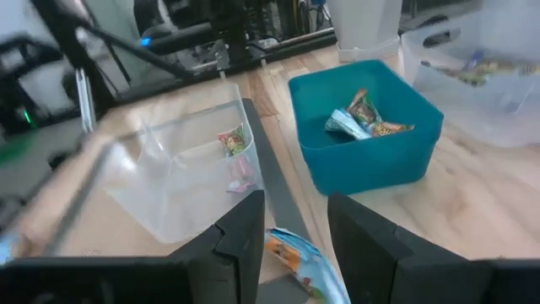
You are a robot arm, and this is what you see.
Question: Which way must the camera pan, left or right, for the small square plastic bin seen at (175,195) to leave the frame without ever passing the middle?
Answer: right

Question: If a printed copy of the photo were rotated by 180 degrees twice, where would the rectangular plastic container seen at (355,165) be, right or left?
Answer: right

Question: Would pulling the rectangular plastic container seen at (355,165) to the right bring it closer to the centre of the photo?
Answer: no

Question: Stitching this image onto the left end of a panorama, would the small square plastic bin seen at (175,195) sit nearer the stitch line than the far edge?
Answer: no

